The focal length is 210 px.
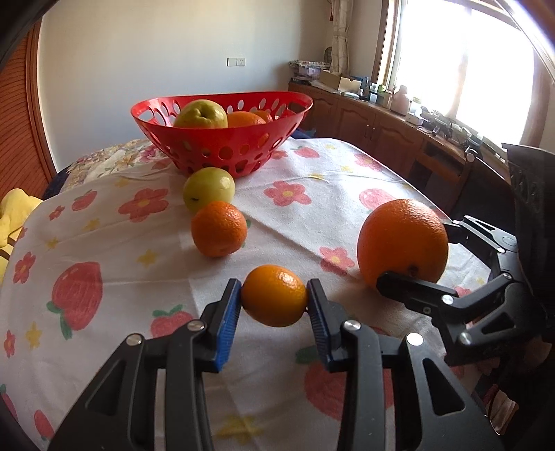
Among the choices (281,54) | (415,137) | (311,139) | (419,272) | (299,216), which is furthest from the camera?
(281,54)

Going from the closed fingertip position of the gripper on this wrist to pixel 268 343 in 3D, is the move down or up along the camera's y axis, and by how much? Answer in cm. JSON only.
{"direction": "down", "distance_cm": 4.3}

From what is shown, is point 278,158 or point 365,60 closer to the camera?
point 278,158

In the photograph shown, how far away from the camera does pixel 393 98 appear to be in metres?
1.178

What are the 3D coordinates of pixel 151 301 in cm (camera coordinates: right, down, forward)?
(-9.7, 5.6, 14.0)

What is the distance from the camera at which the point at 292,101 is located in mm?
293

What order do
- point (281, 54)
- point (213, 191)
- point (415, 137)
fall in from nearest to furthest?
point (213, 191)
point (415, 137)
point (281, 54)

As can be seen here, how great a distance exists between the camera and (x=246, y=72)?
1623 mm

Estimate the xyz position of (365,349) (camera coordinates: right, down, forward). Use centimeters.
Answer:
(3.2, 4.3, 6.3)

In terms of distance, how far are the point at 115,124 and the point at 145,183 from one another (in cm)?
188.7

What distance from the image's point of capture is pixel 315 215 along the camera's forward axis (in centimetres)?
23.3

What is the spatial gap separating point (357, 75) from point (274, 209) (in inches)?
81.72

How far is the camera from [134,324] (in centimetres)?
12.3

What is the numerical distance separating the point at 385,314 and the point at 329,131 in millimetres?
1806

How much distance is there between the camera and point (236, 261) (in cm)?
17.9

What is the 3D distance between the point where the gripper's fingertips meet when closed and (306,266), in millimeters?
58

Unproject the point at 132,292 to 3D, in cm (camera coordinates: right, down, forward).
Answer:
(-11.8, 5.2, 14.2)

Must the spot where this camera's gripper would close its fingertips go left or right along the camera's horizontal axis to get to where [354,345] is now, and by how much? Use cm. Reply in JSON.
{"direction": "right", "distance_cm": 3.0}

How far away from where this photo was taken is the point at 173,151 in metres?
0.205

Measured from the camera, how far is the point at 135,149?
0.936 meters

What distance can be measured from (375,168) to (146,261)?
0.378 metres

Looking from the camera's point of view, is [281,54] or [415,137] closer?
[415,137]

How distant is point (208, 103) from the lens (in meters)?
0.179

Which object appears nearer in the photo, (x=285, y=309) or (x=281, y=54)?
(x=285, y=309)

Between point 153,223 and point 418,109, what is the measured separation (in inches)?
66.55

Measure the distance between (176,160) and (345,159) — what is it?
0.286m

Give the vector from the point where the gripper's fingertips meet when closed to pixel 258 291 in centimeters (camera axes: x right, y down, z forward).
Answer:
(-0.8, -0.4, -2.6)
